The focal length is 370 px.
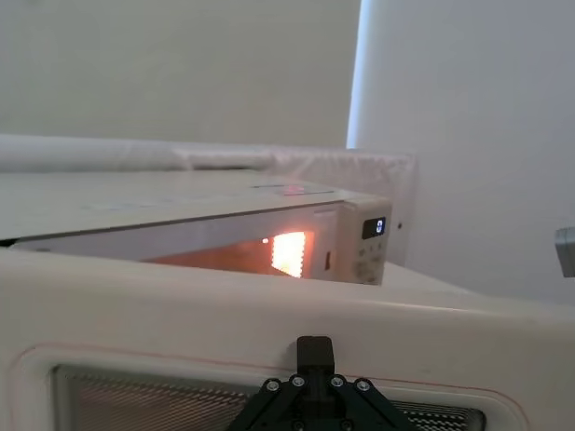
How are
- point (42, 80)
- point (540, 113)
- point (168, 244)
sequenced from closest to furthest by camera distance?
point (168, 244), point (42, 80), point (540, 113)

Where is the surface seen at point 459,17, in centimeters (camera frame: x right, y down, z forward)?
(44.0, -50.7, 92.9)

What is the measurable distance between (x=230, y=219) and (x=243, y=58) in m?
0.57

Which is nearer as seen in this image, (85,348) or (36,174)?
(85,348)

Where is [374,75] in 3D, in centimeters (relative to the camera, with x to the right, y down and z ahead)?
(25.7, -41.6, 109.2)

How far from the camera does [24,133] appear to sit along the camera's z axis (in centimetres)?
52.8

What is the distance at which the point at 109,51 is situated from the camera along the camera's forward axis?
0.59 metres

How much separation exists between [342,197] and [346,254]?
0.07 m

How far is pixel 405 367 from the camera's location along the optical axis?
0.17 m

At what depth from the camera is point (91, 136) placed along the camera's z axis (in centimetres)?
59.5

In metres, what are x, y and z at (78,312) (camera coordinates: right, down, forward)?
(-0.095, 0.044, 0.169)

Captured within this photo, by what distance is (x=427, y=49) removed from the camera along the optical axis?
3.241ft

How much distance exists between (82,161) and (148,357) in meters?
0.40

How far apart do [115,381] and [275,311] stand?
83 mm

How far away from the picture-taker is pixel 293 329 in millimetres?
170

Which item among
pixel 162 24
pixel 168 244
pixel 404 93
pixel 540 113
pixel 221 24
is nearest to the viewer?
pixel 168 244

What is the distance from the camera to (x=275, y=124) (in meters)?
0.88

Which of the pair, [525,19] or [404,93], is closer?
[525,19]

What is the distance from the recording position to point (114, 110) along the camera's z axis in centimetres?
61.3

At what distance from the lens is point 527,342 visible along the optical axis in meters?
0.17

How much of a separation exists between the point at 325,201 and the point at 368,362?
0.26 metres

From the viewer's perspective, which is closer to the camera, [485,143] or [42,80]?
[42,80]

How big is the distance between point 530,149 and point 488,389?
0.87 metres
